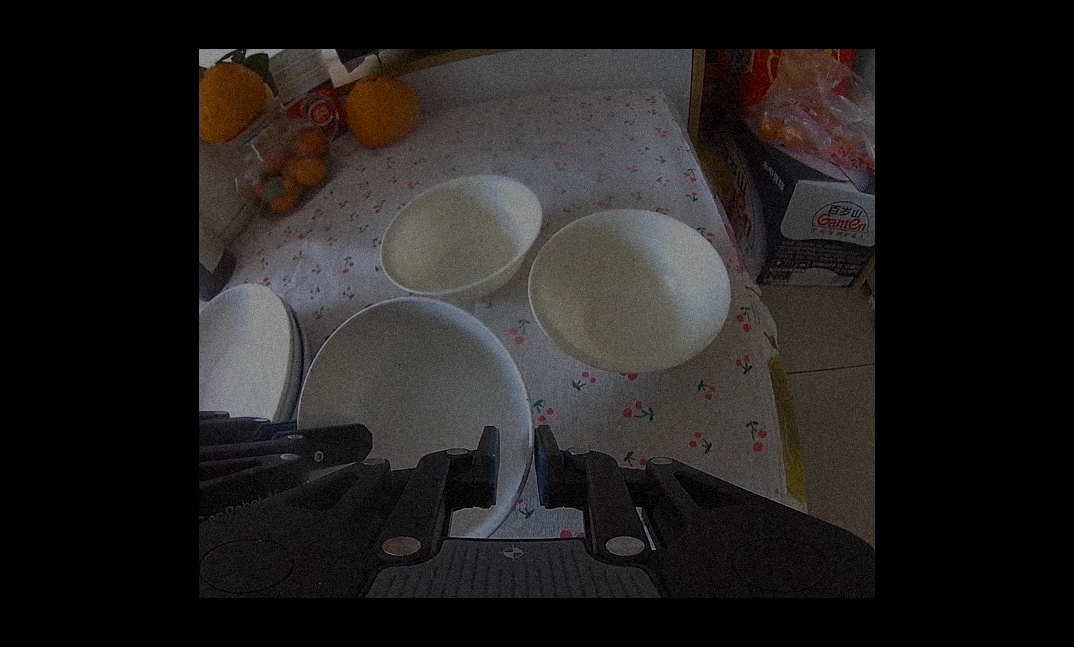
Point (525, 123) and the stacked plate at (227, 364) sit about 40.2 centimetres from each other.
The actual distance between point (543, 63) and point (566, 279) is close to 36.6 centimetres.
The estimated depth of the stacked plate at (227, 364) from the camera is 25.1 centimetres.
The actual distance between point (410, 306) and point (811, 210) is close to 58.4 centimetres.
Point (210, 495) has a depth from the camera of 6.5 centimetres.
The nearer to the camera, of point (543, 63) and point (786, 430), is point (786, 430).
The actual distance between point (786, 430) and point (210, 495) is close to 27.6 centimetres.
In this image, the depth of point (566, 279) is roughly 24.5 centimetres.
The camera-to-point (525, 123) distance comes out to 40.6 centimetres.
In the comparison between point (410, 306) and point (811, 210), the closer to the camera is point (410, 306).
